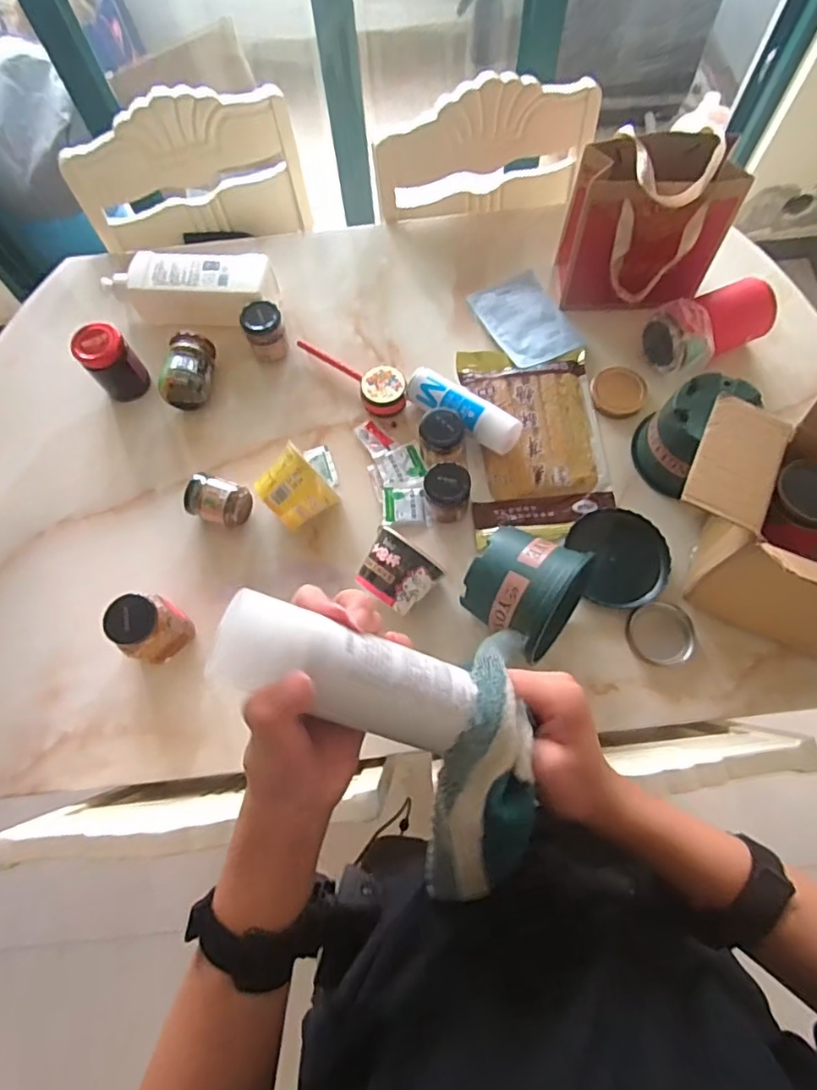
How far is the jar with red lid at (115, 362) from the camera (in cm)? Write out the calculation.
Opposite edges: (81, 327), (144, 395)
Actual size ≈ 13.5 cm
Apparent size = √((144 - 81)² + (395 - 327)²) = 93 px
Focal length ≈ 560 px
Depth = focal length × actual size / apparent size = 560 × 13.5 / 93 = 81.3 cm
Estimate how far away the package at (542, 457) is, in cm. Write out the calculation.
Opposite edges: (461, 351), (483, 547)
Actual size ≈ 27.3 cm
Apparent size = √((483 - 461)² + (547 - 351)²) = 197 px
Depth = focal length × actual size / apparent size = 560 × 27.3 / 197 = 77.6 cm
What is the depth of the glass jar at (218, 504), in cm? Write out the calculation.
Opposite edges: (184, 491), (252, 511)
Actual size ≈ 9.4 cm
Apparent size = √((252 - 184)² + (511 - 491)²) = 71 px
Depth = focal length × actual size / apparent size = 560 × 9.4 / 71 = 74.1 cm
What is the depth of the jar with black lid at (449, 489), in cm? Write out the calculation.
Opposite edges: (447, 462), (447, 523)
Actual size ≈ 7.9 cm
Apparent size = 523 - 462 = 61 px
Depth = focal length × actual size / apparent size = 560 × 7.9 / 61 = 72.5 cm
